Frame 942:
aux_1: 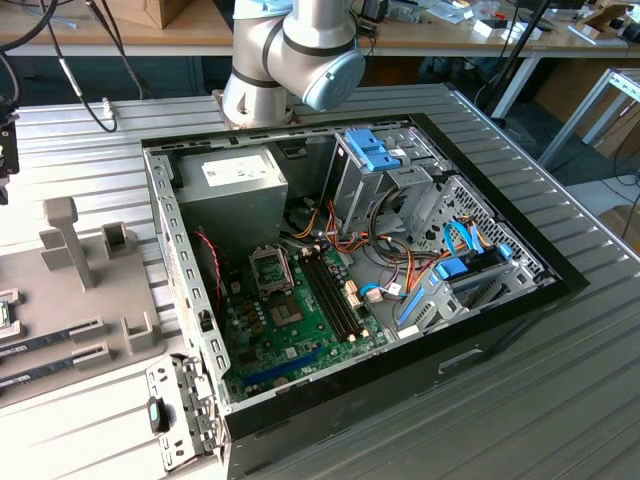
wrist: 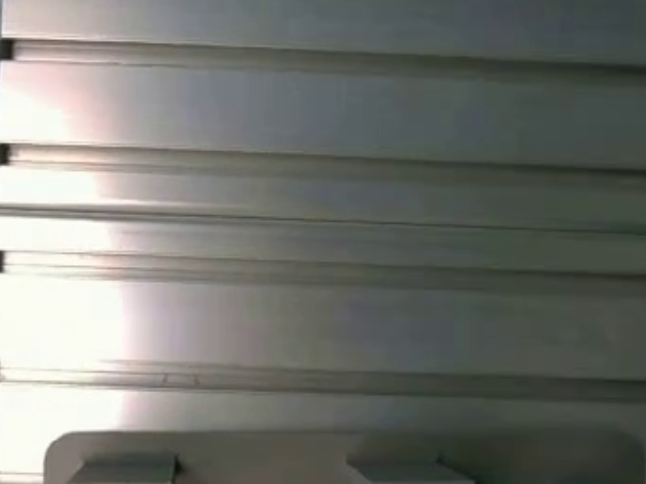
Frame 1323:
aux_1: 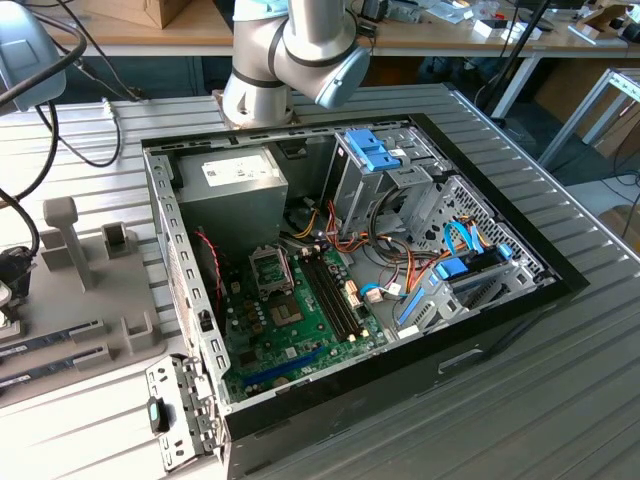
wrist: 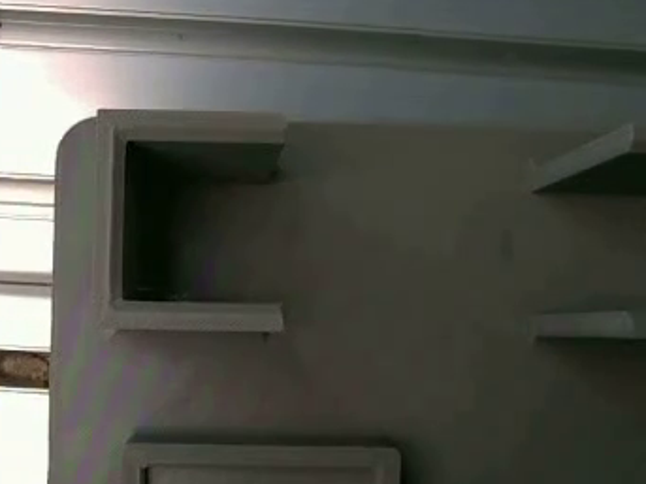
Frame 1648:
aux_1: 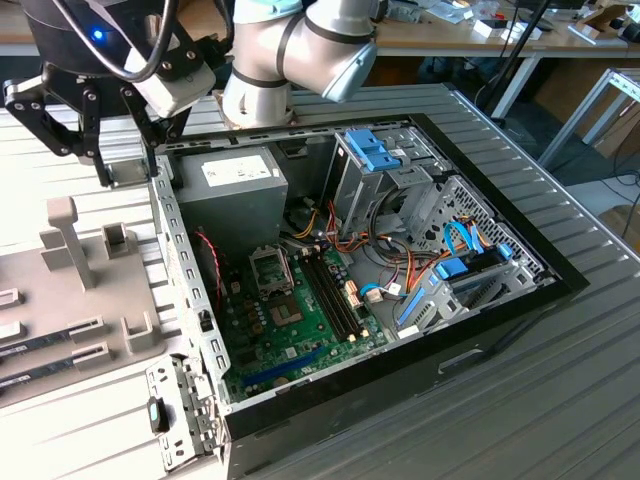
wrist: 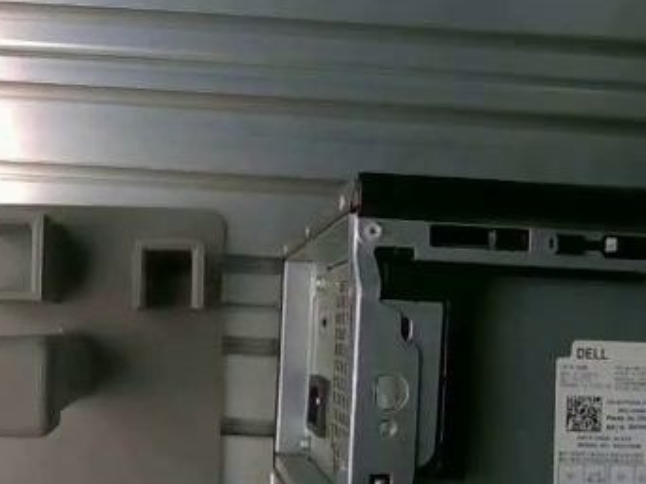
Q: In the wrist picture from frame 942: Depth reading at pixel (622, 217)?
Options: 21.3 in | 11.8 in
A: 11.8 in
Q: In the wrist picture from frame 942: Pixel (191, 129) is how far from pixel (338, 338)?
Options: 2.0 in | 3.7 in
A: 3.7 in
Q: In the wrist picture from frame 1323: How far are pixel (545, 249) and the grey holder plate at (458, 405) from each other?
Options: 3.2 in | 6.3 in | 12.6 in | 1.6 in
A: 1.6 in
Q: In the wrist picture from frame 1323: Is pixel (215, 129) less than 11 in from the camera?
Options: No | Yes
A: Yes
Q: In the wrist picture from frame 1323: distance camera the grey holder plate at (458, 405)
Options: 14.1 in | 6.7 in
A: 6.7 in
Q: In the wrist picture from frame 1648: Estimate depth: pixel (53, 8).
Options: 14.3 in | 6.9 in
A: 14.3 in
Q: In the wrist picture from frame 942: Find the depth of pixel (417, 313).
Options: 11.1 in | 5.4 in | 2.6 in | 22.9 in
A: 11.1 in
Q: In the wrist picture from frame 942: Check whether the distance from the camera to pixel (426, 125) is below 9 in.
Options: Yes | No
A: No
